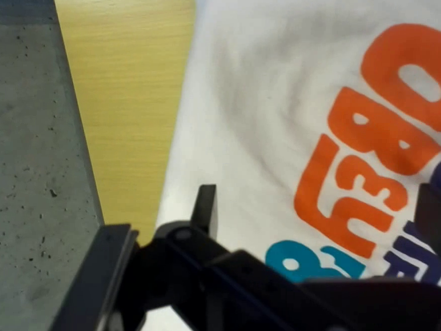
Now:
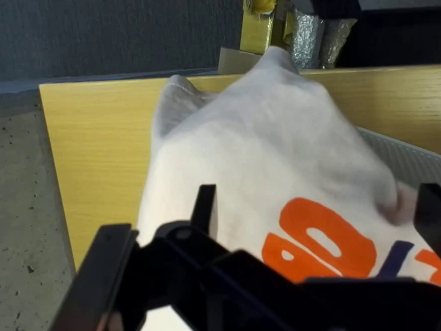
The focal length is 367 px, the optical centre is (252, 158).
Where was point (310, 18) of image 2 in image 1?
out of view
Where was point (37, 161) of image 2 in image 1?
[55, 79]
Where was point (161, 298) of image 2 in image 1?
on the gripper
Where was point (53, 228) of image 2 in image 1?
[74, 154]
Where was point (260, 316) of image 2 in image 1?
on the gripper
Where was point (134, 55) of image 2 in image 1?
hidden
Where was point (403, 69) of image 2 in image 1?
out of view
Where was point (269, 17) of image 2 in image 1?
out of view
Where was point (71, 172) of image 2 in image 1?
[92, 92]
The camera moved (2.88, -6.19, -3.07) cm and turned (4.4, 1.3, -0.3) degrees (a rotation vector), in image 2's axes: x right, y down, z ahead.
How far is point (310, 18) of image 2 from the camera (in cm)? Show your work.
Match in image 1: out of view, so can't triangulate
Depth by eye ≈ 71.4 cm
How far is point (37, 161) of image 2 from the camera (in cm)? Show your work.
Match in image 1: (55, 79)
Lens distortion: small
Corrected for the turn = (55, 79) rotated by (-4.4, -1.3, 0.3) degrees = (47, 106)
Shift in y = 106 − 161 = -55 px
Pixels from centre = 106 − 158 = -52 px
Depth = (focal length × move down − pixels from centre × move ahead) / shift = (367 × (-6.19) − (-52) × (-3.07)) / (-55) = (-2271.73 − 159.64) / (-55) = -2431.37 / (-55) = 44.2 cm
